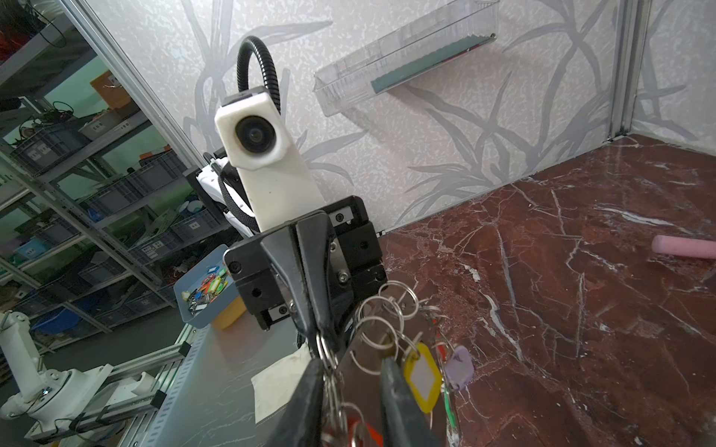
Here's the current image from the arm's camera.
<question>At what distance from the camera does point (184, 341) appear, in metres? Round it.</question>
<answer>0.70m.</answer>
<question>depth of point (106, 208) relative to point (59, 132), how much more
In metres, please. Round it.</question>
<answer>0.37m.</answer>
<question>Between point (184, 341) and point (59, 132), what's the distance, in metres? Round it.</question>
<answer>2.05m.</answer>
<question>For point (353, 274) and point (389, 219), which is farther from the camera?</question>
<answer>Point (389, 219).</answer>
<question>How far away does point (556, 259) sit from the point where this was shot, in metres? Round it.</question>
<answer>0.44m.</answer>
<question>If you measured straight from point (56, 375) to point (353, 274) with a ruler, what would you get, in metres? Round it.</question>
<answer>1.00m.</answer>
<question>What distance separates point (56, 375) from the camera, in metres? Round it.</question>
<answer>0.68m.</answer>
